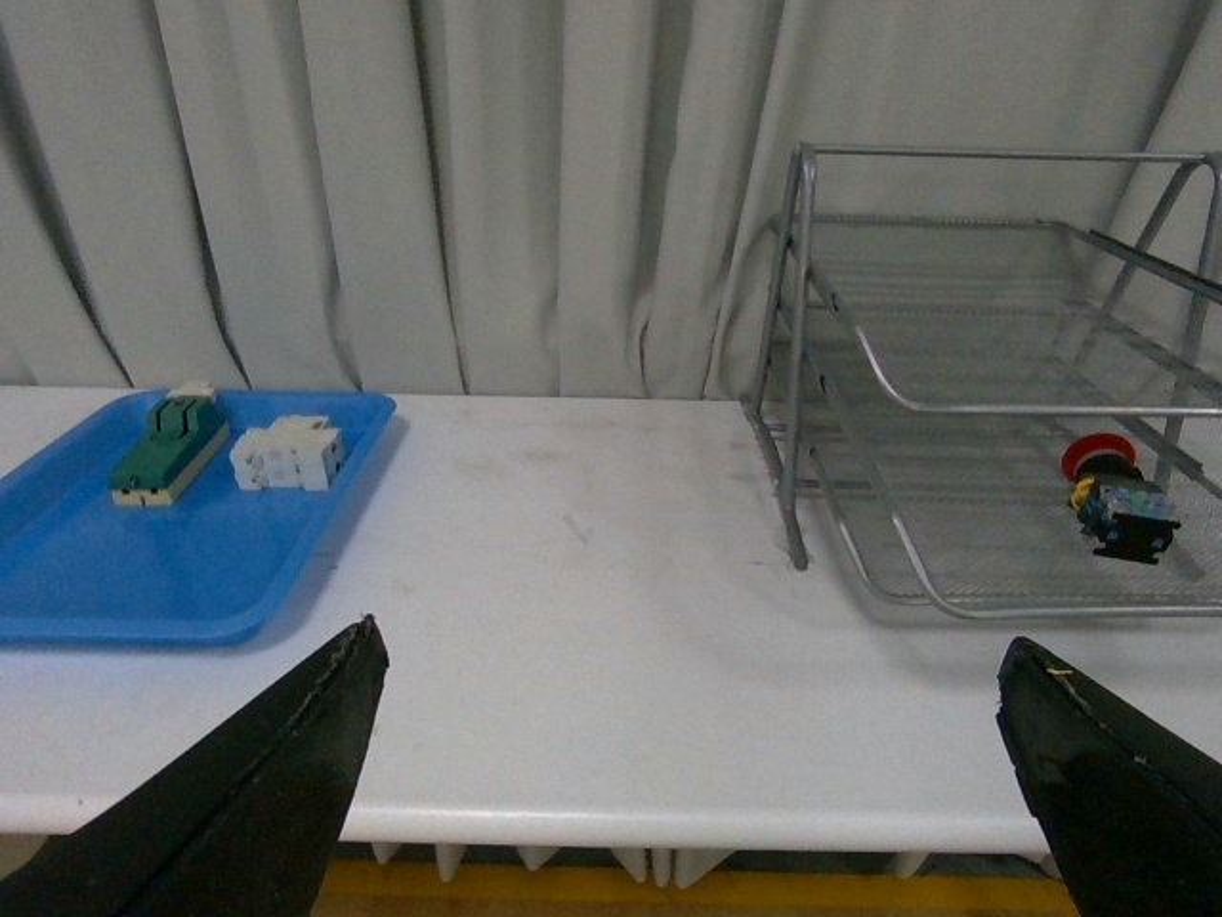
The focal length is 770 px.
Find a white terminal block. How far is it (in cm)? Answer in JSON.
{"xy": [289, 457], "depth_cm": 58.8}
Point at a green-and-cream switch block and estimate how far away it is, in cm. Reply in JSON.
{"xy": [163, 449], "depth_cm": 60.2}
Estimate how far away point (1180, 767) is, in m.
0.073
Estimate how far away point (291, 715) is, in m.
0.078
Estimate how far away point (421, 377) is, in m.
0.733
